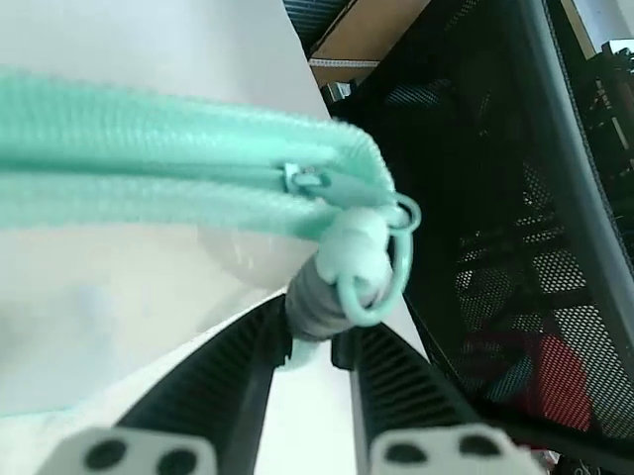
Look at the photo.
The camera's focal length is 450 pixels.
The real-world distance between point (383, 97) and point (392, 418) is approximately 0.475 metres.
Going straight from point (471, 190) to point (268, 248) covers 0.229 metres.
Checking point (383, 97) against point (470, 16), the one with less depth is point (470, 16).
The range offset of point (268, 248) beyond point (147, 295) is 0.060 metres.
